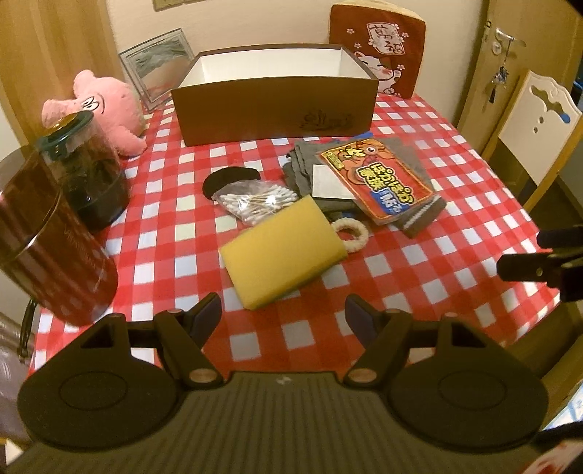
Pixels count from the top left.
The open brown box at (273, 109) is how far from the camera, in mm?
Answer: 415 mm.
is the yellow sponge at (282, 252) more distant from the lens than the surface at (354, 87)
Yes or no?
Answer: No.
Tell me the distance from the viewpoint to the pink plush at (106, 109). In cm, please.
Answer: 36.7 cm.
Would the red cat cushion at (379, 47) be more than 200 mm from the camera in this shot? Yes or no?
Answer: Yes.
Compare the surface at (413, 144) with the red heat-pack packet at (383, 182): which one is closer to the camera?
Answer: The red heat-pack packet at (383, 182).
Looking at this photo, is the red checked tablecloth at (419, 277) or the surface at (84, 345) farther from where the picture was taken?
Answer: The red checked tablecloth at (419, 277).
